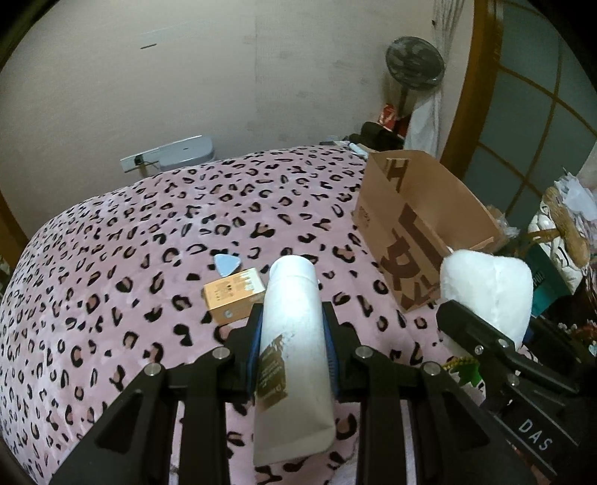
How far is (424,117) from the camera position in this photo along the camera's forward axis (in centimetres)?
102.5

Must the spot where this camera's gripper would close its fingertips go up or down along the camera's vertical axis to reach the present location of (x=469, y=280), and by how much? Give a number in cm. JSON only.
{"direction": "up", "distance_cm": 1.8}

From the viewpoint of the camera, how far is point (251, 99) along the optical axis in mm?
1028

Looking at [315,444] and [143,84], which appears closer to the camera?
[315,444]

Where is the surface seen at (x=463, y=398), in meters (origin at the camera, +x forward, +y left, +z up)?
(0.046, -0.055, -0.047)

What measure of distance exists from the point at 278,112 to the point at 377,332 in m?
1.243

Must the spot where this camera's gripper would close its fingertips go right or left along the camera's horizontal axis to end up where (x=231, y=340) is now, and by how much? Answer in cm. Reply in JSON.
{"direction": "left", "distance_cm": 2.5}

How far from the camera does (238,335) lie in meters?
0.092

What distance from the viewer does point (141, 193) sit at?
1.729ft

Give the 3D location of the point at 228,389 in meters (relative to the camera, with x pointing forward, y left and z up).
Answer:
(0.065, 0.022, -0.047)

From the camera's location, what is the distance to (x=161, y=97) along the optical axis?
2.726ft

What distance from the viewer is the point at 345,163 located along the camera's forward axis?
2.116ft

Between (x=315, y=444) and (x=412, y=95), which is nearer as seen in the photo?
(x=315, y=444)

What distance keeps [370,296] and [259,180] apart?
1.269 feet

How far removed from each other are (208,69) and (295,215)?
3.269 ft

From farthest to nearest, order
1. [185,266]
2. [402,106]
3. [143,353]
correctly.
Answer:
[402,106]
[185,266]
[143,353]

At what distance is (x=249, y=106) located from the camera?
106.0 cm

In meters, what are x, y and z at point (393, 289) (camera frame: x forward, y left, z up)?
(0.358, -0.169, -0.066)

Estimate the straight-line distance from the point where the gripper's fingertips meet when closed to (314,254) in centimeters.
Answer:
27.2

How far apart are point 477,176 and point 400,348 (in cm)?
139.0

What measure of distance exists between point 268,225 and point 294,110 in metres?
1.046

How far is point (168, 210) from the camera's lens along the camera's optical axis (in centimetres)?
46.9

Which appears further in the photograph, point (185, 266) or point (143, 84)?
point (143, 84)

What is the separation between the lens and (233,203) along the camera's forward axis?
0.491m

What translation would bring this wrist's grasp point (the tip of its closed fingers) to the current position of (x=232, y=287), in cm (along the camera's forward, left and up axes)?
(16.9, 8.0, -1.5)

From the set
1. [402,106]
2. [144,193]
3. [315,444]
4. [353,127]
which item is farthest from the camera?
[353,127]

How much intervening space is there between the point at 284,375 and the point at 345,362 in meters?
0.023
